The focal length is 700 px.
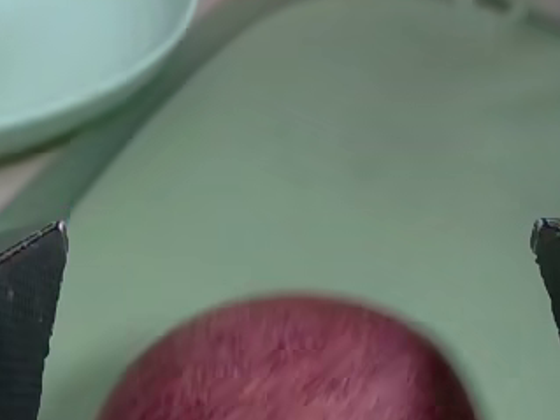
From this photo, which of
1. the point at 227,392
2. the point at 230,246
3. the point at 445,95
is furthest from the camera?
the point at 445,95

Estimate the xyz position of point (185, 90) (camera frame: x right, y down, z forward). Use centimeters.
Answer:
(-3.2, -4.0, 23.1)

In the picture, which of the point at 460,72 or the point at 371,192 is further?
the point at 460,72

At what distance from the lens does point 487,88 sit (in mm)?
264

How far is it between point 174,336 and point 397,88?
16.7 cm

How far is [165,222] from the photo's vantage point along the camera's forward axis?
187 mm

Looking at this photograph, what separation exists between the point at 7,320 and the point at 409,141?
0.572 feet

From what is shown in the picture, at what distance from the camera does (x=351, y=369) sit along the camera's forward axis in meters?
0.104

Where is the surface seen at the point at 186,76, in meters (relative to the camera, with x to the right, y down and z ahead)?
(-0.032, -0.046, 0.237)

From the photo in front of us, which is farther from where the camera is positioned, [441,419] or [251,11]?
[251,11]

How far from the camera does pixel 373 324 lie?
0.369ft

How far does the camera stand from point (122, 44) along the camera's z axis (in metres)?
0.245

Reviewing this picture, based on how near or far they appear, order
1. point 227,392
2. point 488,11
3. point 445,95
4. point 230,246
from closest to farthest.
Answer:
point 227,392, point 230,246, point 445,95, point 488,11

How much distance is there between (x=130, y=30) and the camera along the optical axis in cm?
25.2

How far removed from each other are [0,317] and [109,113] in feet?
0.484

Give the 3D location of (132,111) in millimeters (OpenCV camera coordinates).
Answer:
(-47, -31, 219)

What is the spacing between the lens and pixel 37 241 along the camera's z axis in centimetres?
9.0

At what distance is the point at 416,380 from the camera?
10.6cm

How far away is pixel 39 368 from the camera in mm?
88

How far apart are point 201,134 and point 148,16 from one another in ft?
0.225

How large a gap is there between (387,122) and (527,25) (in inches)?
4.42

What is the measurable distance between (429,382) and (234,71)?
0.162 meters

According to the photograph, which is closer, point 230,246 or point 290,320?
point 290,320
